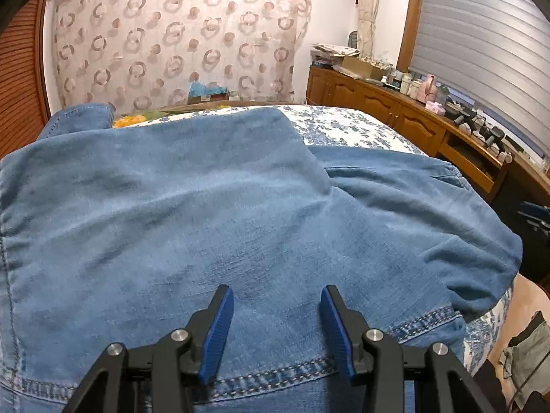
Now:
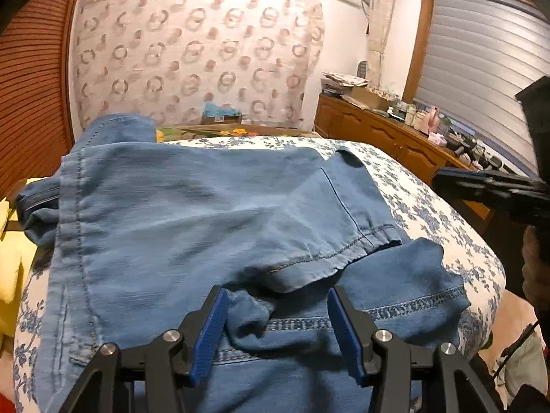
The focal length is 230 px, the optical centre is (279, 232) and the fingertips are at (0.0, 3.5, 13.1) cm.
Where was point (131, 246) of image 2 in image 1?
[51, 255]
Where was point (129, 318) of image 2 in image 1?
[43, 341]
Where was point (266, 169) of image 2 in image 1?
[207, 139]
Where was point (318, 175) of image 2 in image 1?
[280, 142]
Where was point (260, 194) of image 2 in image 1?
[196, 173]
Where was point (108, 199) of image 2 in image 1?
[26, 207]
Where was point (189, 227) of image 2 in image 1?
[102, 228]
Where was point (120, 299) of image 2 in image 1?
[34, 319]
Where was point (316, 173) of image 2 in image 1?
[279, 140]
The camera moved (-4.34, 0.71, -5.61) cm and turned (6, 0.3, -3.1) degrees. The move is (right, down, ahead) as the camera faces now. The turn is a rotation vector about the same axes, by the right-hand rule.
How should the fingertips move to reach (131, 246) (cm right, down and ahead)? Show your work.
Match in image 1: (51, 255)
Lens distortion: too large to triangulate
Depth by eye ≈ 14.7 cm
Right of the camera ≈ -11.1 cm
Down from the camera ≈ 1.0 cm
From the fingertips = (right, down, depth) − fingertips = (-11.1, 1.0, 14.7) − (0.0, 3.5, 13.1) = (-11.1, -2.5, 1.6) cm
If I closed now, would that point be between the fingertips? no
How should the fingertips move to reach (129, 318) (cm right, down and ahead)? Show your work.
Match in image 1: (43, 341)
Lens distortion: too large to triangulate
Depth by eye ≈ 11.4 cm
Right of the camera ≈ -9.4 cm
Down from the camera ≈ 5.4 cm
From the fingertips = (right, down, depth) − fingertips = (-9.4, 5.4, 11.4) − (0.0, 3.5, 13.1) = (-9.4, 1.9, -1.7) cm
If I closed now, would that point be between the fingertips? no
